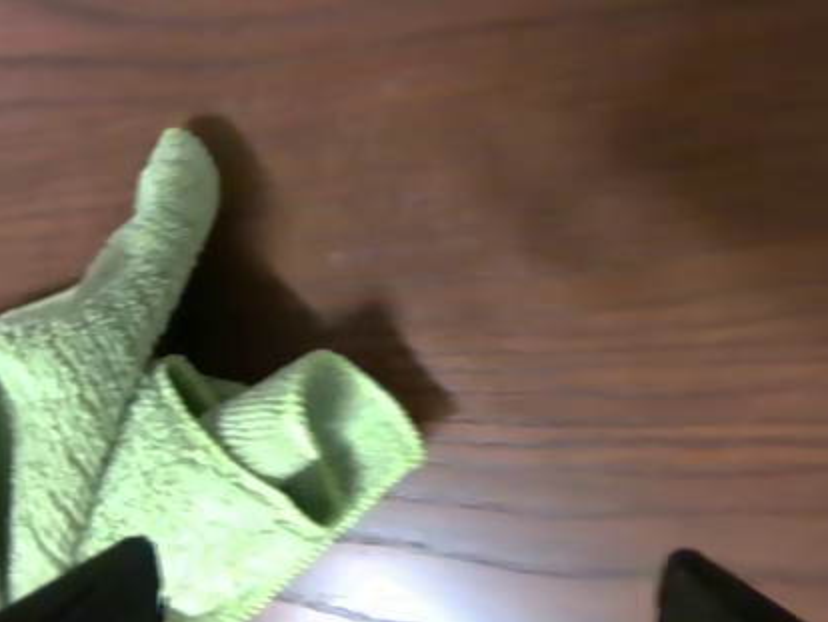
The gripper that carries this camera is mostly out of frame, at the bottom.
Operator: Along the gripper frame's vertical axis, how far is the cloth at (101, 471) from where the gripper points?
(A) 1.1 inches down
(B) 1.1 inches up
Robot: A
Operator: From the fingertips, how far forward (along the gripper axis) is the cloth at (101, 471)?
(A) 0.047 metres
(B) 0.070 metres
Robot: B
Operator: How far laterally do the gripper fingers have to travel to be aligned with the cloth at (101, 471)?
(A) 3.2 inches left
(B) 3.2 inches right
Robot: A
